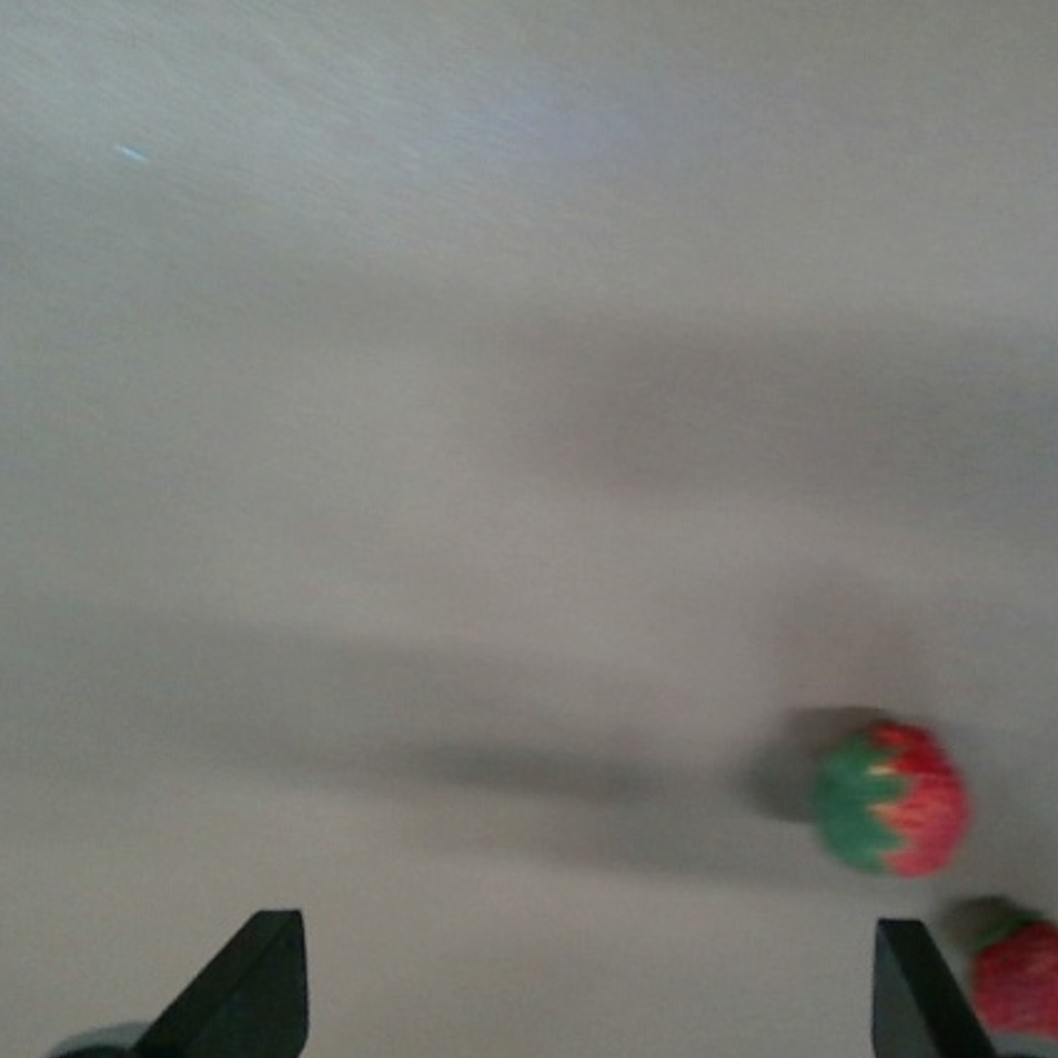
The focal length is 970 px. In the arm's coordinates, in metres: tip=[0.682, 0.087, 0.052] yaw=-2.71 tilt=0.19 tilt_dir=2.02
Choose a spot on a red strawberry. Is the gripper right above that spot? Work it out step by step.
Red strawberry: at (1036, 979)
Where the gripper would land: (610, 781)
Offset right in the image ≈ 0.093 m
Offset up in the image ≈ -0.040 m
Image right, in the arm's axes = (cos(yaw), sin(yaw)) = (cos(-2.71), sin(-2.71)) = (-0.908, -0.418)
Image up, in the arm's axes = (-sin(yaw), cos(yaw)) = (0.418, -0.908)
Move = offset right × image right + offset up × image up = 0.093 × (-0.908, -0.418) + (-0.040) × (0.418, -0.908) = (-0.101, -0.003) m
Target = tip + move = (0.682, 0.087) + (-0.101, -0.003) = (0.581, 0.084) m
Length of the move = √((-0.101)² + (-0.003)²) = 0.101 m
Lined up (within 0.02 m)? 0.101 ≥ 0.02, so no
